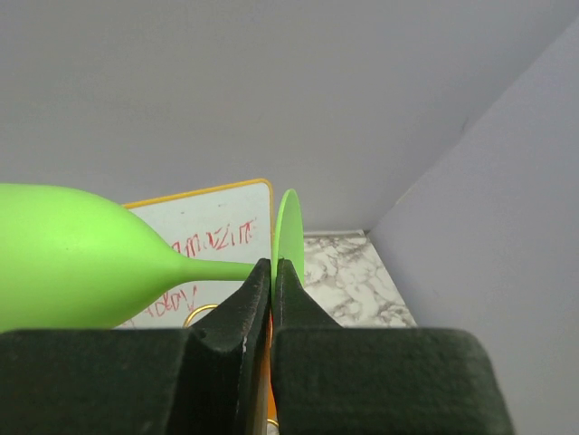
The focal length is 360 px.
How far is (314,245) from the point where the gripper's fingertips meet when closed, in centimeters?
79.1

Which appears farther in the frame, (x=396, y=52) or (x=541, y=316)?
(x=541, y=316)

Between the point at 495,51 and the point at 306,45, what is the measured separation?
0.40m

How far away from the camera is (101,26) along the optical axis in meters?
0.40

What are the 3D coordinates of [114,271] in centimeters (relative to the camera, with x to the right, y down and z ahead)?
(-7.7, 2.1, 15.3)

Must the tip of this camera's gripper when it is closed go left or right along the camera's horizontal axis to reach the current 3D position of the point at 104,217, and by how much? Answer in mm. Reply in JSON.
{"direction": "left", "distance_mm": 81}

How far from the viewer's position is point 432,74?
65.8cm

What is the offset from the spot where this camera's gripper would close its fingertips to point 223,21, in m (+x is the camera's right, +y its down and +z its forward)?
(-0.080, -0.269, 0.290)

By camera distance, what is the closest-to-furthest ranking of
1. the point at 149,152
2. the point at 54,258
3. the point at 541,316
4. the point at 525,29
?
1. the point at 54,258
2. the point at 149,152
3. the point at 525,29
4. the point at 541,316

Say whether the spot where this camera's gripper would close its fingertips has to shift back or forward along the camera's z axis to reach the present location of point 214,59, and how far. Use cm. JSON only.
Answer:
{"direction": "forward", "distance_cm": 33.2}

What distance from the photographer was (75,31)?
1.299 feet

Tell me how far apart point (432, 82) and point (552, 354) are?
0.59 meters

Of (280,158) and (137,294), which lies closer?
(137,294)

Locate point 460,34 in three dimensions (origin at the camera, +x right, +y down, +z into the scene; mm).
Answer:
(289, -322, 605)

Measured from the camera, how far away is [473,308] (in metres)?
0.84

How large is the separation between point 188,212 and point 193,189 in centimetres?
16.4

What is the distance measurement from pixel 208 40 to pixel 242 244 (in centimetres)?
31.3

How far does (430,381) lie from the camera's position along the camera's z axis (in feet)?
0.10

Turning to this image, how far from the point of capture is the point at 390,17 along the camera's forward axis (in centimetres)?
52.7

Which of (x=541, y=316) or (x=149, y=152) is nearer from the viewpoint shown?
(x=149, y=152)

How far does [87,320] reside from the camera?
151 mm

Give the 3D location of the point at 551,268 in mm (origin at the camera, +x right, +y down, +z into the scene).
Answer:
(519, 93, 702)

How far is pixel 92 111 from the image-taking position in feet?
1.57

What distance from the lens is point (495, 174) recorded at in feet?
2.60

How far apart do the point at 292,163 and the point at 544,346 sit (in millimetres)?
633

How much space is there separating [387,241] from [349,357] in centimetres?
106.0

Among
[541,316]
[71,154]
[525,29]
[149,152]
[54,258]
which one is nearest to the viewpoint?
[54,258]
